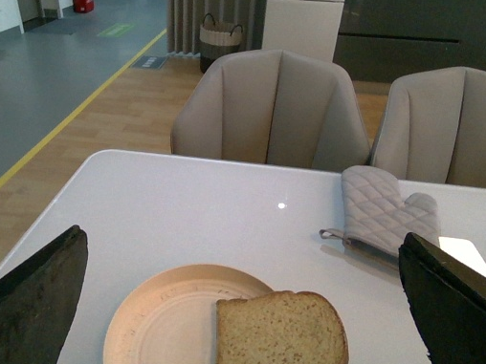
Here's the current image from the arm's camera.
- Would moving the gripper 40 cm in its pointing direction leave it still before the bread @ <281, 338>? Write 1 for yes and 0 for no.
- 0
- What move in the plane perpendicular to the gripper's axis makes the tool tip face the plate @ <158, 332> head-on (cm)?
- Approximately 6.6 cm left and 33.8 cm down.
